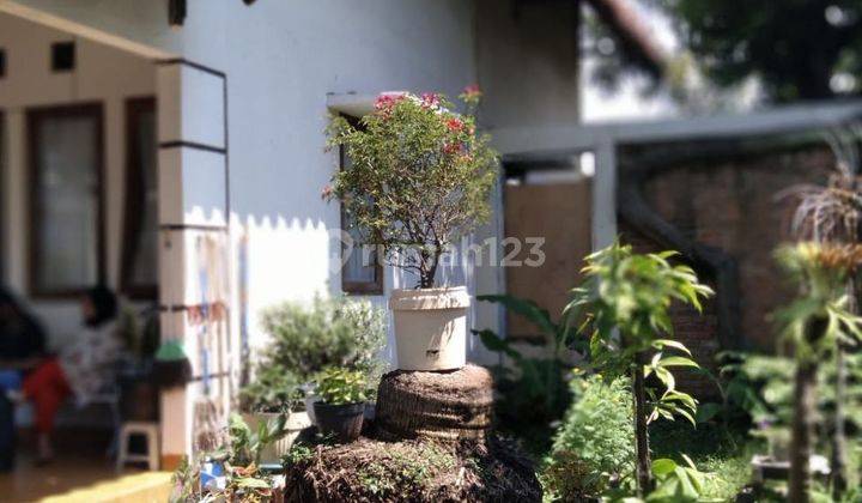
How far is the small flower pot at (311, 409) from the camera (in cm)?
565.0
